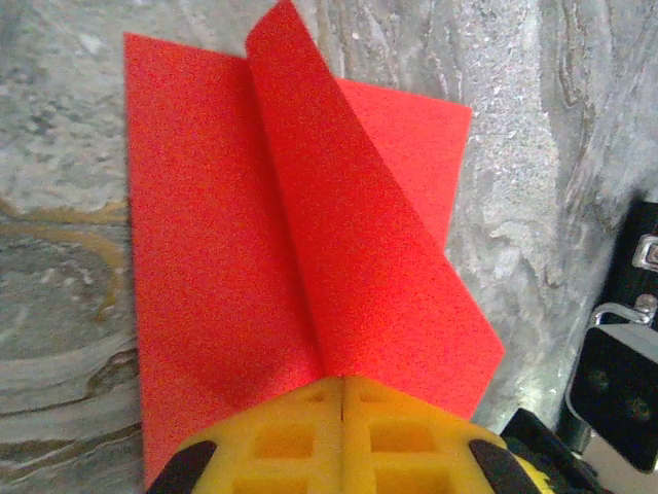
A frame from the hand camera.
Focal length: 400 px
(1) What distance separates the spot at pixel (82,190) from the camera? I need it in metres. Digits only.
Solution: 0.061
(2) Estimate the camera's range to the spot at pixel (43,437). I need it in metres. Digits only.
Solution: 0.067
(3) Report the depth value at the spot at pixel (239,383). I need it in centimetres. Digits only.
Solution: 8.6
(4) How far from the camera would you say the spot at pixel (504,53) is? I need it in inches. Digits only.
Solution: 5.2
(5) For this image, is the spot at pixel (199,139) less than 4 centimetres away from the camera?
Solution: No
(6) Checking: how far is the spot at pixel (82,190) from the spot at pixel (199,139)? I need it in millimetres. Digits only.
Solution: 20
